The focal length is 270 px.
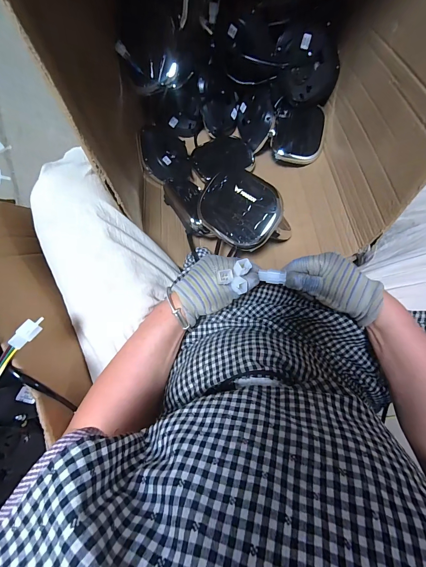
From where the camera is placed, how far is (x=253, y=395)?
246 millimetres

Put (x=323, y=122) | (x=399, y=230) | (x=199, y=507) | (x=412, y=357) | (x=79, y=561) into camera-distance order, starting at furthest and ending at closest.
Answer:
(x=323, y=122) > (x=399, y=230) > (x=412, y=357) > (x=199, y=507) > (x=79, y=561)

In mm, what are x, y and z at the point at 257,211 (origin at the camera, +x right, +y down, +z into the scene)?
(72, -119, 441)

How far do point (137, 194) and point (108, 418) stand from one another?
0.350 meters

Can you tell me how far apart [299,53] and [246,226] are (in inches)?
15.16

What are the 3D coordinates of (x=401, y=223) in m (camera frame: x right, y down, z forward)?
(0.338, -0.108, 0.482)

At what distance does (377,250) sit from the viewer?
49.4 cm

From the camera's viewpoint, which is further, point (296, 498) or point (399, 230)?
point (399, 230)

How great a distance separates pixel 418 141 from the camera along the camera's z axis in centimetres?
35.4

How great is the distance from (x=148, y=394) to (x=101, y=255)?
18.3cm

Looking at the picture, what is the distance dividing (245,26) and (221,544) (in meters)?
0.753

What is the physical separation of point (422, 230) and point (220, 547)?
496 mm

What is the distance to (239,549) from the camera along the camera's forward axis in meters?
0.152

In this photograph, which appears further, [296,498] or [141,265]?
[141,265]

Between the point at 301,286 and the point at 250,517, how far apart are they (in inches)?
10.06

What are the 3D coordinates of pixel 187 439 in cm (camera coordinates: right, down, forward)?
(-2.0, 12.1, 20.8)

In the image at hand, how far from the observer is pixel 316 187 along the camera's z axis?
589 millimetres

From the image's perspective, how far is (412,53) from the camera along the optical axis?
36.9 centimetres

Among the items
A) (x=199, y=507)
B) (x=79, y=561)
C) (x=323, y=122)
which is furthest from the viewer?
(x=323, y=122)

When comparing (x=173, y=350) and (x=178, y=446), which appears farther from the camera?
(x=173, y=350)

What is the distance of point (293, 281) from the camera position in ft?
1.175

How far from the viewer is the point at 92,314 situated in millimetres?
359

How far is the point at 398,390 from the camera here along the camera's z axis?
32.6 cm
